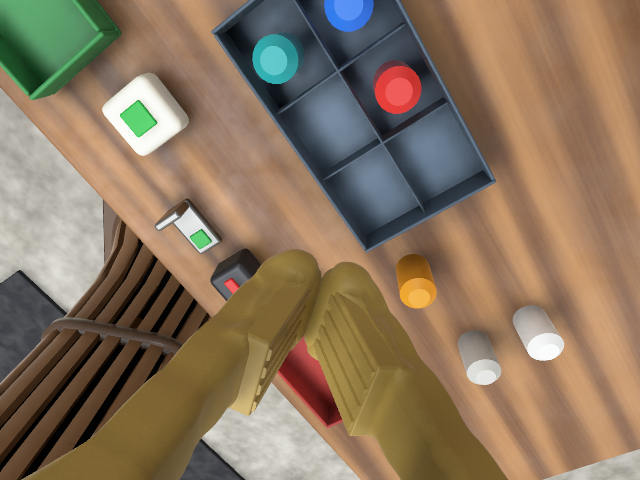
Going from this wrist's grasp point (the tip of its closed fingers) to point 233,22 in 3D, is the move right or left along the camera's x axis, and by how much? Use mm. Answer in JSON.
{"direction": "left", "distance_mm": 61}

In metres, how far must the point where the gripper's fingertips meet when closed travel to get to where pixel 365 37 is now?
0.266

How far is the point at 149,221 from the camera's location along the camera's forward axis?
0.427m

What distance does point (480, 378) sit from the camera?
0.420 meters

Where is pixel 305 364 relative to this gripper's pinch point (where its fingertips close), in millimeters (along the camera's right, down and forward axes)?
(-14, 119, 352)

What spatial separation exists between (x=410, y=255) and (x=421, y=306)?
5.4cm

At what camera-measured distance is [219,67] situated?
0.359m

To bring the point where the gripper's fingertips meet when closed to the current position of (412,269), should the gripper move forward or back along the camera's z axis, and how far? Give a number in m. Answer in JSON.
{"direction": "forward", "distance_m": 0.263}

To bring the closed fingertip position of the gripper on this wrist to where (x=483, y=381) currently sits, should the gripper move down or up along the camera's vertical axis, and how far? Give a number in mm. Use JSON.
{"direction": "down", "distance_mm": 117}

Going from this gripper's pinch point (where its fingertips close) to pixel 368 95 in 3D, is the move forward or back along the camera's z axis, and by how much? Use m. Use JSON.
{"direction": "forward", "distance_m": 0.221}

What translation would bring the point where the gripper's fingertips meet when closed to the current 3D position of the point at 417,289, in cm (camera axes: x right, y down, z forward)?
(8.5, 2.6, 24.6)

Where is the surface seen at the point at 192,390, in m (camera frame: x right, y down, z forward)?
(-0.022, 0.026, 0.078)

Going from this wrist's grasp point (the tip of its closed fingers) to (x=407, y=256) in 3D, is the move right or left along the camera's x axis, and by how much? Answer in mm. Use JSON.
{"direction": "right", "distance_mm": 85}

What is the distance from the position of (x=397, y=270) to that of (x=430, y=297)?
4.6 cm

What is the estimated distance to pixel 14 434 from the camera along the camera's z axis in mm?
574

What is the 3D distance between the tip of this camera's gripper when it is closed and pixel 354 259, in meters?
0.297

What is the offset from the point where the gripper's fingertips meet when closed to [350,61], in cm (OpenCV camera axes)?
(2.4, -14.7, 19.1)

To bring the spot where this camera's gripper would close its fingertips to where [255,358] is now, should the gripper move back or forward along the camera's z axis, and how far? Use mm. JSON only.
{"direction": "back", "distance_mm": 40}

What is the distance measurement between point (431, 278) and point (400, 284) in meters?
0.027

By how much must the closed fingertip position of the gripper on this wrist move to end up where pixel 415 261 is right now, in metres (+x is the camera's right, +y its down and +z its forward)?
(0.090, 0.003, 0.275)
